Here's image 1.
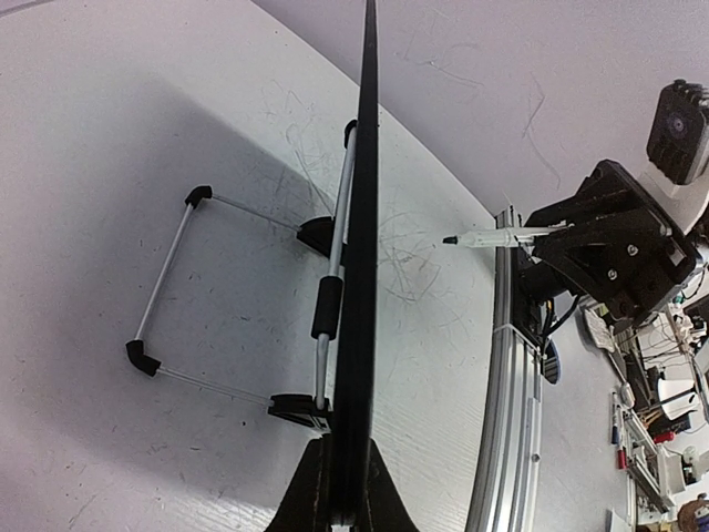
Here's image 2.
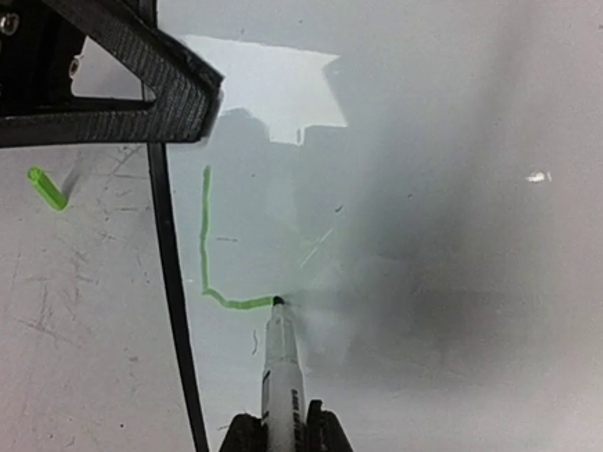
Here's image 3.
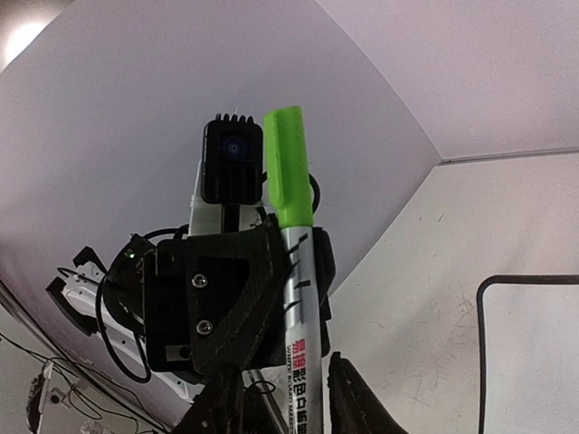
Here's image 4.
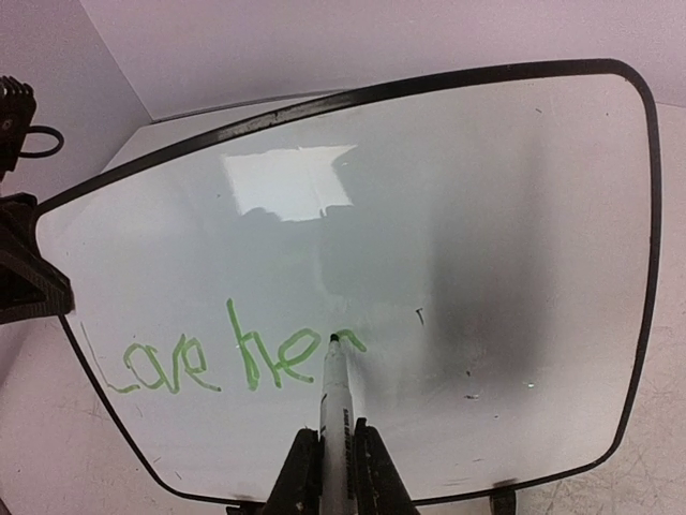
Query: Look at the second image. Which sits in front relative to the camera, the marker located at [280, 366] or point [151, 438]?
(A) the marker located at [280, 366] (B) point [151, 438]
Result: A
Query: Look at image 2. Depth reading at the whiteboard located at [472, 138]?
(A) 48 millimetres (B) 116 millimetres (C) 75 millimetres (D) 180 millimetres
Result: B
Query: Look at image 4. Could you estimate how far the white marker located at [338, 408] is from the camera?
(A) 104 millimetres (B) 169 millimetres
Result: A
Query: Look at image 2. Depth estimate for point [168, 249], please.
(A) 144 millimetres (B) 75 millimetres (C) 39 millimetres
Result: A
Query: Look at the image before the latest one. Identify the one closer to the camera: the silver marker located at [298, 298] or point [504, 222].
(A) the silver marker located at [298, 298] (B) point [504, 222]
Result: A
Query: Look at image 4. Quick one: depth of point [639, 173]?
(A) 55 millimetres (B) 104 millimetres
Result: B
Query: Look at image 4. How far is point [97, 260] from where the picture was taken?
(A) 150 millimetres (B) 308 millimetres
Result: A
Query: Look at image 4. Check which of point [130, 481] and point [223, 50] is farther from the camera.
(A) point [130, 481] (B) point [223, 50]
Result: B
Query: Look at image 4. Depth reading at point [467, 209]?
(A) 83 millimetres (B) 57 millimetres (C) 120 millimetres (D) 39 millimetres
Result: C
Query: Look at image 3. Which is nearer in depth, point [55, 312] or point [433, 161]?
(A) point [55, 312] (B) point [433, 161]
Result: A
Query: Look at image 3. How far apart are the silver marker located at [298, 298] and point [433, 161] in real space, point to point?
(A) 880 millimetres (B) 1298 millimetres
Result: A
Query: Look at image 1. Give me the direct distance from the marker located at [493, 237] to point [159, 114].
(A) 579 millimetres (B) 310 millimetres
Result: B
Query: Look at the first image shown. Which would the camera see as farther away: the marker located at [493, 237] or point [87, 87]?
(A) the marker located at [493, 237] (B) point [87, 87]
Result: B
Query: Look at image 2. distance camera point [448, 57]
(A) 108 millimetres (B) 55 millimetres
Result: A
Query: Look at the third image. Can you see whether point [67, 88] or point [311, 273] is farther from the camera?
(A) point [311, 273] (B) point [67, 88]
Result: B
